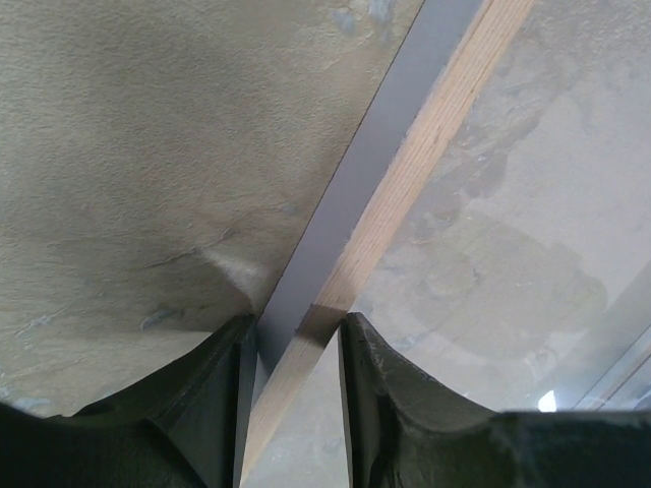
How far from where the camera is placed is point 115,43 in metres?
0.09

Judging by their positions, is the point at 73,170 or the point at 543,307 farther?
the point at 543,307

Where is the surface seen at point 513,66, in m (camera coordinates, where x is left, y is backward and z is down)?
(-0.059, -0.138, -0.056)

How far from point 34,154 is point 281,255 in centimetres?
7.2

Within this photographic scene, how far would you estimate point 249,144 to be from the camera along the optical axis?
4.57 inches

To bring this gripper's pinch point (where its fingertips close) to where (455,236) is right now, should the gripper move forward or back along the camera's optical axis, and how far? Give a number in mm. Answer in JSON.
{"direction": "forward", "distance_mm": 24}

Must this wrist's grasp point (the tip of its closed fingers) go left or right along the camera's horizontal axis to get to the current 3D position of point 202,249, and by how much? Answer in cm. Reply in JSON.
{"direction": "left", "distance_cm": 2.7}

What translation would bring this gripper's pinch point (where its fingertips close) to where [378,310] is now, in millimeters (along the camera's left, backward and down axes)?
(-30, -28, 0)

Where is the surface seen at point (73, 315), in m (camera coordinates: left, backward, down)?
(0.071, -0.121, 0.020)

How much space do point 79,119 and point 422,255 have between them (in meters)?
0.12

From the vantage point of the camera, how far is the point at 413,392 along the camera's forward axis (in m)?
0.08

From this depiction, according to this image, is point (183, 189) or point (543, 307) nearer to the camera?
point (183, 189)

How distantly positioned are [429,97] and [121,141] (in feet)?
0.25

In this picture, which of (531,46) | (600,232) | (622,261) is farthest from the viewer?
(622,261)

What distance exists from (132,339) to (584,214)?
0.645ft

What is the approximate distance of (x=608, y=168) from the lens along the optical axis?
19.0 cm

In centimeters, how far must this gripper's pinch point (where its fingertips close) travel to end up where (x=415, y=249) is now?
5.3

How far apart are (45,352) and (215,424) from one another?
0.07 m

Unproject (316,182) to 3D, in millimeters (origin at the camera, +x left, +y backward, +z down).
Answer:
(3, -131, -18)

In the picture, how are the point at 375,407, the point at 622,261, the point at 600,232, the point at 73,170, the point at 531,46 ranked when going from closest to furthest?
the point at 375,407 < the point at 73,170 < the point at 531,46 < the point at 600,232 < the point at 622,261

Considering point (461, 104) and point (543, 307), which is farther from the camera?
point (543, 307)

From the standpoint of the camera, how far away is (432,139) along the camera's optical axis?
4.75 inches

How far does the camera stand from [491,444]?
35 mm

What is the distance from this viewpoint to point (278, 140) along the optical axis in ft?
0.39

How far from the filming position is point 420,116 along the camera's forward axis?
0.374 ft

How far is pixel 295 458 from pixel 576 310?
7.04 inches

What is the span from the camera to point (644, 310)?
299 mm
